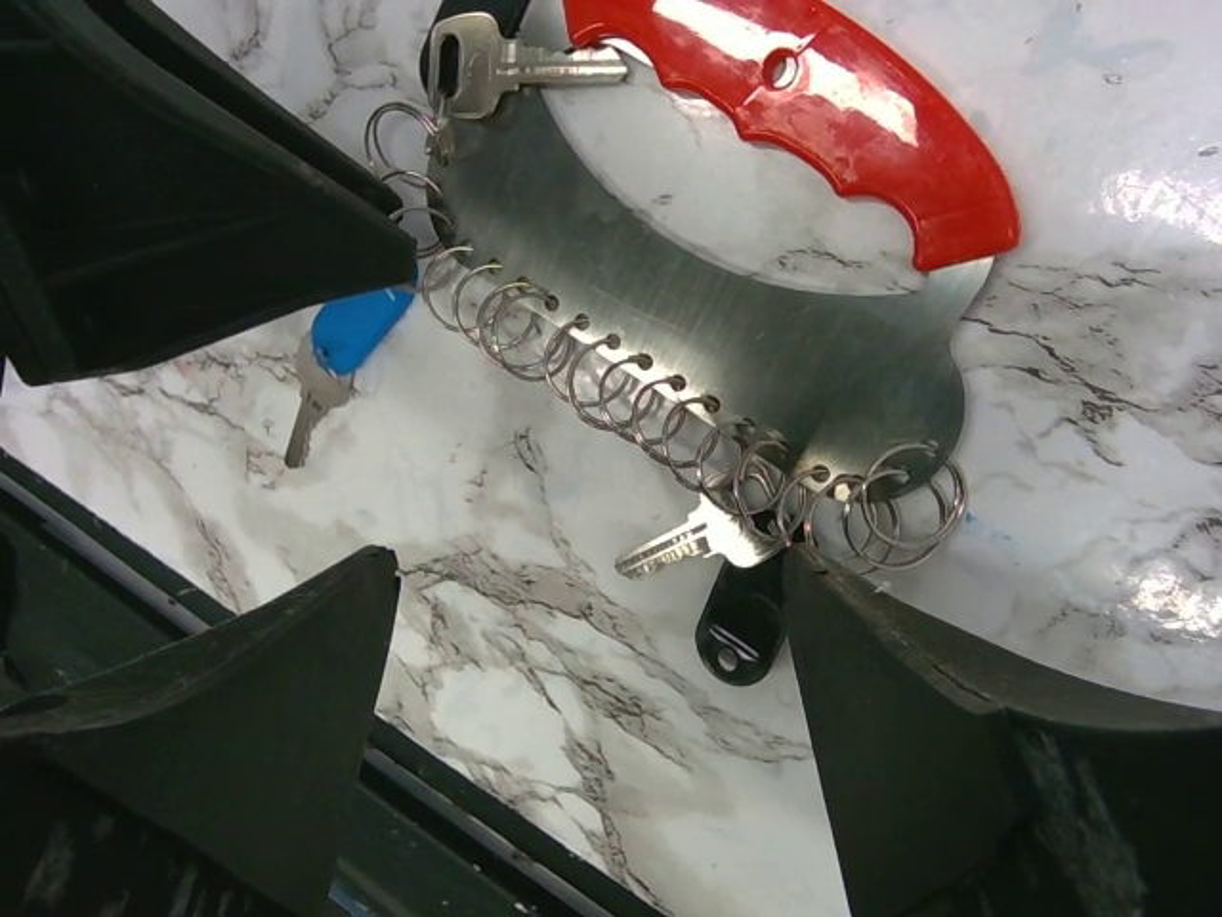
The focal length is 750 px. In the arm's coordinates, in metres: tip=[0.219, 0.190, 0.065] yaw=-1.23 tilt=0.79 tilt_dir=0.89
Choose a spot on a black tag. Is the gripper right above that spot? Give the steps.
Black tag: at (739, 621)
Going straight down, the gripper lands at: (686, 499)
Offset right in the picture: about 0.017 m
Offset up in the picture: about -0.030 m
Picture right, in the arm's axes = (cos(yaw), sin(yaw)) = (cos(-1.23), sin(-1.23)) = (0.334, -0.942)
Picture up, in the arm's axes = (-sin(yaw), cos(yaw)) = (0.942, 0.334)
Move = offset right * picture right + offset up * picture up = 0.017 * (0.334, -0.942) + (-0.030) * (0.942, 0.334) = (-0.023, -0.026) m
Target = tip + move = (0.219, 0.190) + (-0.023, -0.026) = (0.196, 0.164) m
Distance to move = sqrt((-0.023)^2 + (-0.026)^2) = 0.035 m
Lined up (within 0.02 m)? 0.035 >= 0.02, so no
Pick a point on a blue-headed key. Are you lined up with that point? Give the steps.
Blue-headed key: at (354, 335)
Going straight down, the gripper lands at: (686, 499)
Offset right in the picture: about -0.106 m
Offset up in the picture: about 0.041 m
Picture right, in the arm's axes = (cos(yaw), sin(yaw)) = (cos(-1.23), sin(-1.23)) = (0.334, -0.942)
Picture up, in the arm's axes = (-sin(yaw), cos(yaw)) = (0.942, 0.334)
Move = offset right * picture right + offset up * picture up = -0.106 * (0.334, -0.942) + 0.041 * (0.942, 0.334) = (0.003, 0.114) m
Target = tip + move = (0.219, 0.190) + (0.003, 0.114) = (0.222, 0.304) m
Distance to move = sqrt(0.003^2 + 0.114^2) = 0.114 m
Lined up (within 0.02 m)? 0.114 >= 0.02, so no
